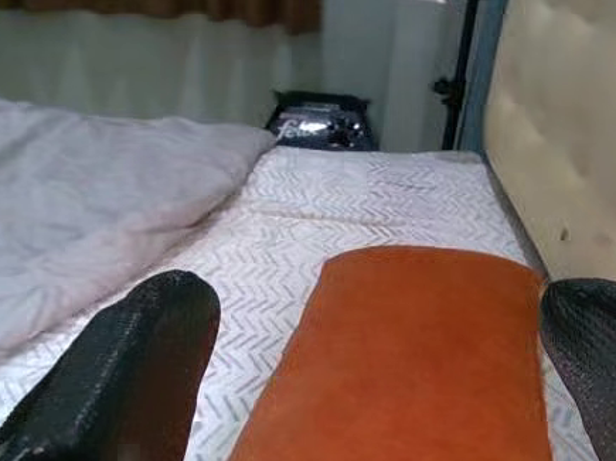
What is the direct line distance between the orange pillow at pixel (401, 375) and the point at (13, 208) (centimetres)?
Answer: 65.9 cm
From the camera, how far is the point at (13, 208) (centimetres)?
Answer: 84.3 cm
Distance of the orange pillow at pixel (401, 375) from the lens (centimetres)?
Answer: 42.0 cm
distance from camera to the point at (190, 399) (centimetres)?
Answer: 9.0 cm
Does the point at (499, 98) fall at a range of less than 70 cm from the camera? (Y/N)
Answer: N
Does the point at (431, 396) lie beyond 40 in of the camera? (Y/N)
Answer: N
